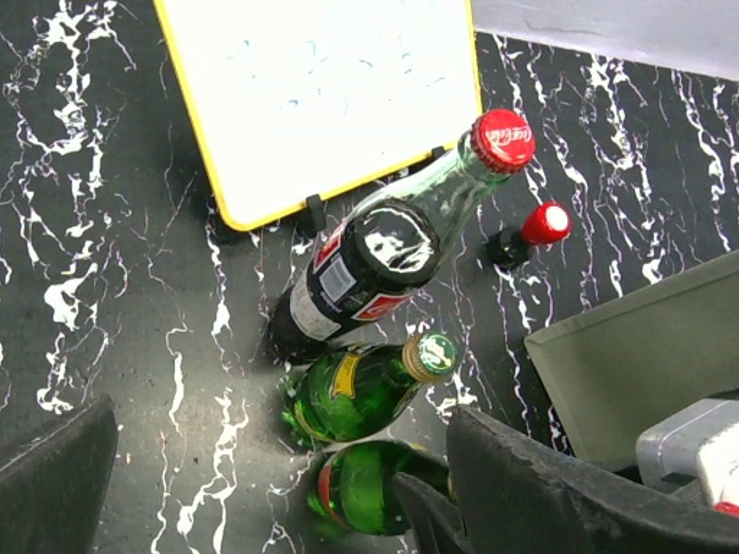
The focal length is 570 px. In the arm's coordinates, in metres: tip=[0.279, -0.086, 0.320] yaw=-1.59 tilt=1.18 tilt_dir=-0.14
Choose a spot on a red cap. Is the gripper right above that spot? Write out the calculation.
Red cap: at (503, 136)
Spot straight below the gripper: (170, 476)
Gap right in the picture ≈ 0.097 m
Gap up in the picture ≈ 0.120 m
Picture right, in the arm's axes = (cos(yaw), sin(yaw)) = (cos(-1.59), sin(-1.59)) = (-0.019, -1.000)
Picture up, in the arm's axes = (-sin(yaw), cos(yaw)) = (1.000, -0.019)
Move = gap right × picture right + gap up × picture up = 0.097 × (-0.019, -1.000) + 0.120 × (1.000, -0.019) = (0.118, -0.099) m
New position = tip + move = (0.279, -0.086) + (0.118, -0.099) = (0.397, -0.185) m
Distance to move = √(0.118² + (-0.099)²) = 0.154 m
Lined up (within 0.02 m)? 0.154 ≥ 0.02, so no
